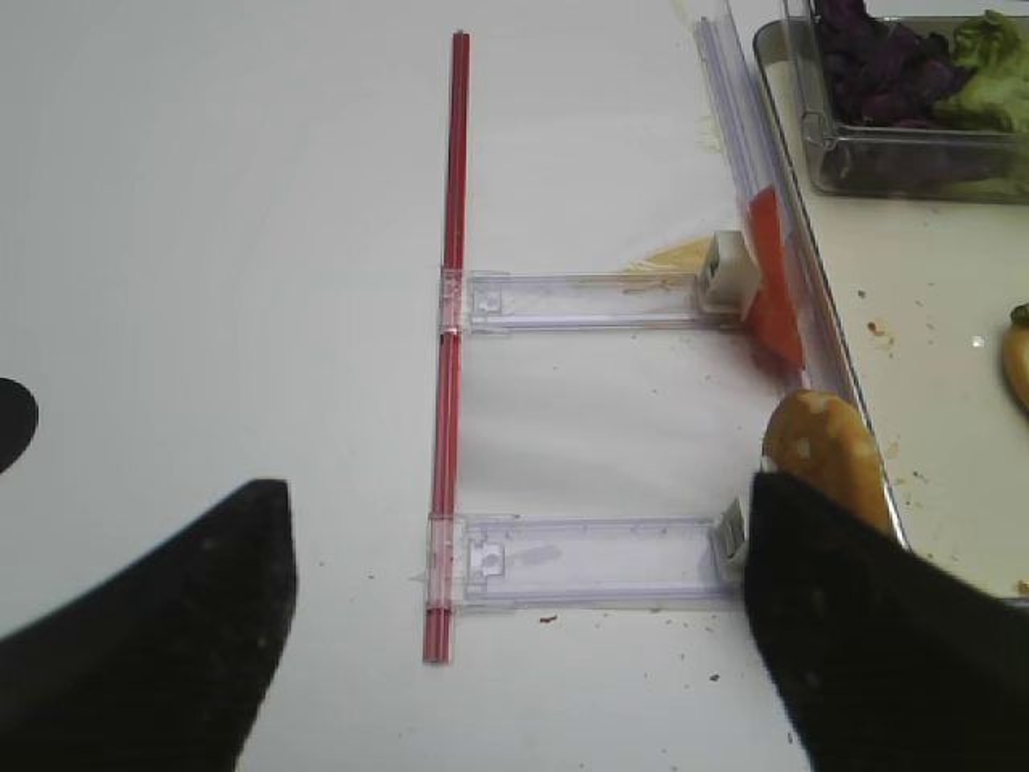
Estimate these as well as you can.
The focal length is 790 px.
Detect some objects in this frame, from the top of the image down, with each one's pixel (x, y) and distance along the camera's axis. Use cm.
1. green lettuce: [991, 45]; 47.5 cm
2. purple lettuce: [877, 73]; 46.3 cm
3. clear plastic container: [843, 158]; 42.3 cm
4. beige tray: [923, 293]; 40.6 cm
5. clear plastic rail: [473, 303]; 40.7 cm
6. brown potato: [819, 438]; 27.3 cm
7. clear plastic rail: [491, 562]; 33.1 cm
8. red rod: [438, 624]; 31.7 cm

